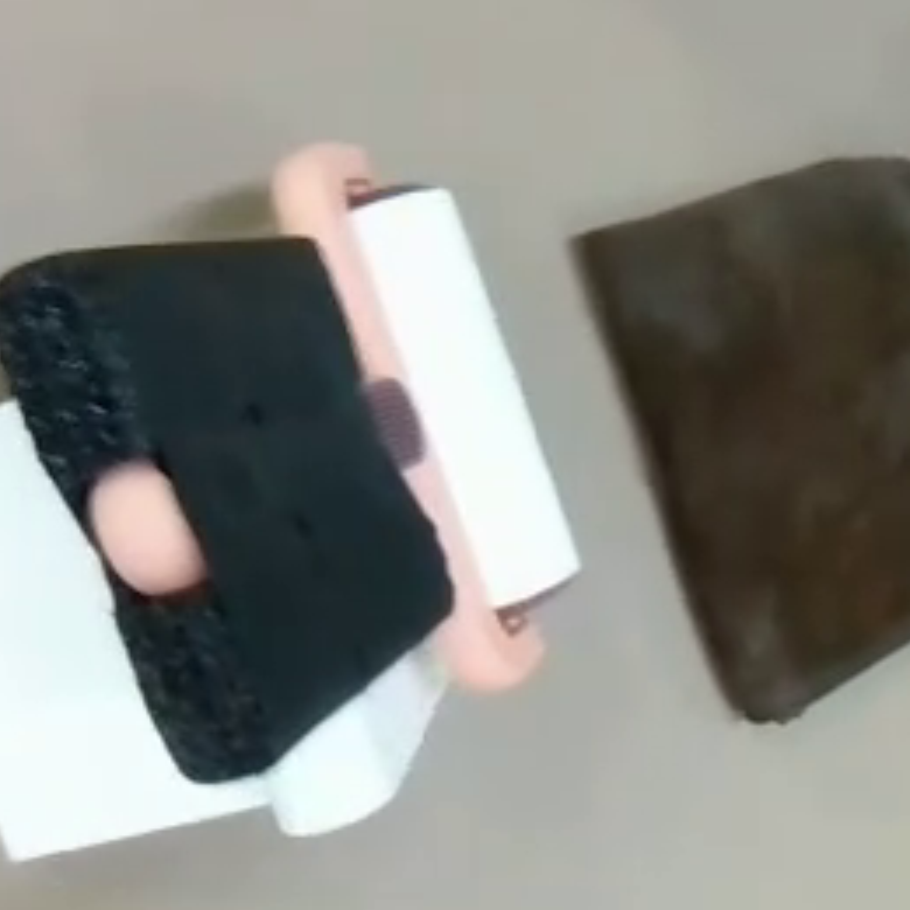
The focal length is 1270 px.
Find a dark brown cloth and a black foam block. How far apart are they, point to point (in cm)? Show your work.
Dark brown cloth: pixel (841, 484), depth ≈ 41.3 cm
Black foam block: pixel (187, 355), depth ≈ 18.8 cm
Gap across the image ≈ 16.6 cm
Depth gap = 41.3 − 18.8 = 22.5 cm
Total distance = √(gap across the image² + depth gap²) = √(16.6² + 22.5²) = 28.0 cm
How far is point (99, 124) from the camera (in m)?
0.310
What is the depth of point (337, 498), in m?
0.221
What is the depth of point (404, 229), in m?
0.289
